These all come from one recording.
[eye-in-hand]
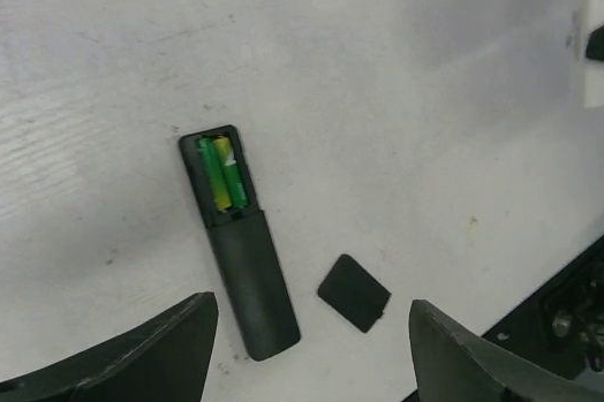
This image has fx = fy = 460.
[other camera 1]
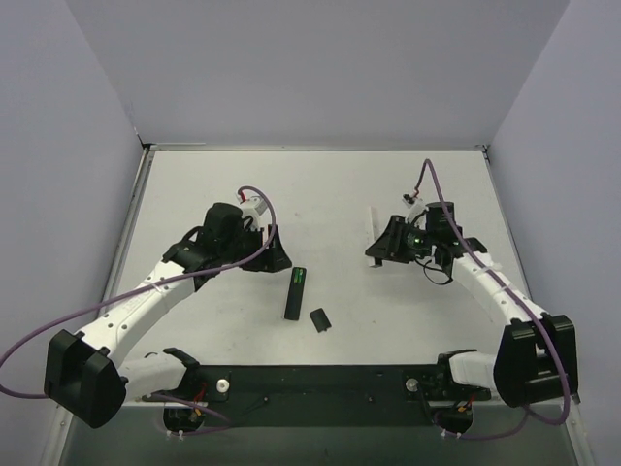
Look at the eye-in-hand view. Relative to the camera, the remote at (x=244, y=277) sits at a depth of 28.6 cm.
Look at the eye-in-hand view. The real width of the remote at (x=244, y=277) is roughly 3.8 cm.
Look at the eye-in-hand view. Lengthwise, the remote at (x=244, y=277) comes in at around 14.8 cm.
